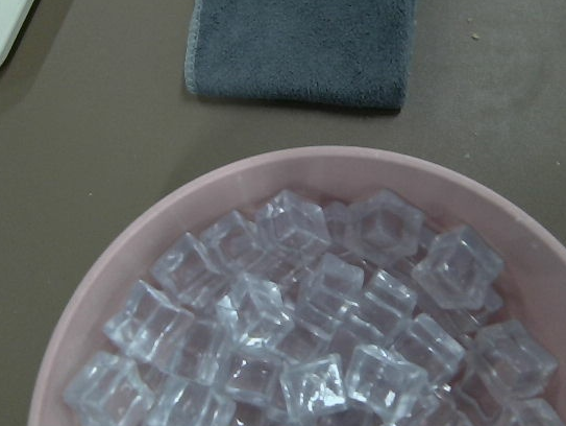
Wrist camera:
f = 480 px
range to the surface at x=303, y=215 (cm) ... 19.6
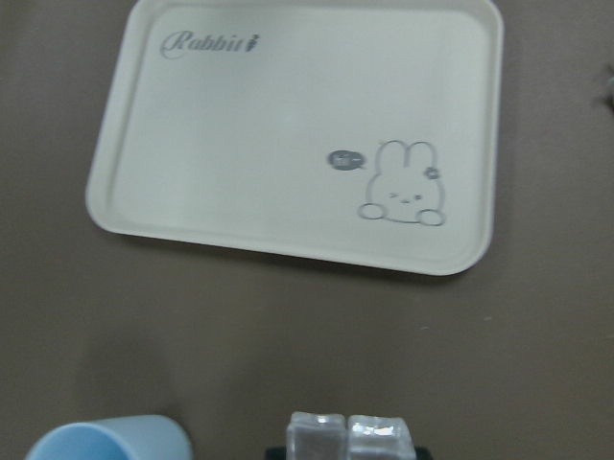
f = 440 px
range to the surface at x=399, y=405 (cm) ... 29.5
